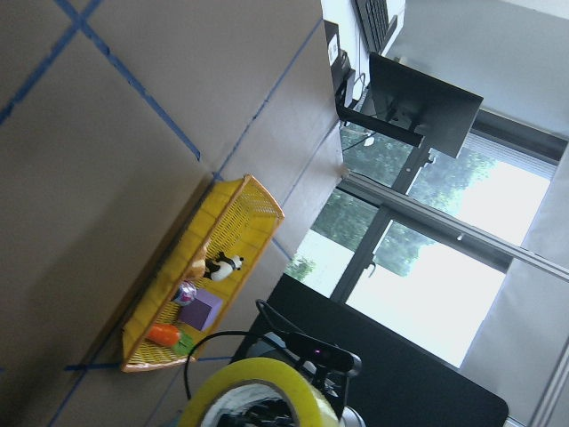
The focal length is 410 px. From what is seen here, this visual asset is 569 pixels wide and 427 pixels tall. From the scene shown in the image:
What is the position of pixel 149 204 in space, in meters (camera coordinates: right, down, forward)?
(-0.209, -0.018, 0.639)

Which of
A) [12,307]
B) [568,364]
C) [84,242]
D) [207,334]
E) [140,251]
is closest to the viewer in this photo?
[12,307]

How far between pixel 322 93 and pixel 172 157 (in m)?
0.54

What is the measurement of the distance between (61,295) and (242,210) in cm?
43.9

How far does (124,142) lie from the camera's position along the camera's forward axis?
1.755ft

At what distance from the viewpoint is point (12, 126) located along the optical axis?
0.40 meters

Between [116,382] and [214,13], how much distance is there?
0.69 meters

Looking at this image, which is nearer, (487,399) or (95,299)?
(95,299)

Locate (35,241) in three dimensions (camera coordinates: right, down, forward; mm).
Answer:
(-291, 30, 481)

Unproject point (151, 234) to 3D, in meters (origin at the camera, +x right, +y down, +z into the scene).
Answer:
(-0.220, 0.030, 0.682)

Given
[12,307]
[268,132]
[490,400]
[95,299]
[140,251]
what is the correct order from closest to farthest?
1. [12,307]
2. [95,299]
3. [140,251]
4. [268,132]
5. [490,400]

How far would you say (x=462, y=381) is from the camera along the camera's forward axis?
2199mm

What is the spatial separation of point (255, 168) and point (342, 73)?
1.691 feet

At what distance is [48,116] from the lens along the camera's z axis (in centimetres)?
42.3

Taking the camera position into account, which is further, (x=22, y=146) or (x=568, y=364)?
(x=568, y=364)

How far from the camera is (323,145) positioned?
4.080 feet

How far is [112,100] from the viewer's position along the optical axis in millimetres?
485

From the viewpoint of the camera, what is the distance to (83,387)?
711 mm

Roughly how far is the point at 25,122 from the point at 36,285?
215 mm

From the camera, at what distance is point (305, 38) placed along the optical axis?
0.84 m

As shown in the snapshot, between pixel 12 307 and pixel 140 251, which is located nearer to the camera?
pixel 12 307

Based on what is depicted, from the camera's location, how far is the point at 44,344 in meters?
0.58

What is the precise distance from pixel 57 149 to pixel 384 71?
93.3cm
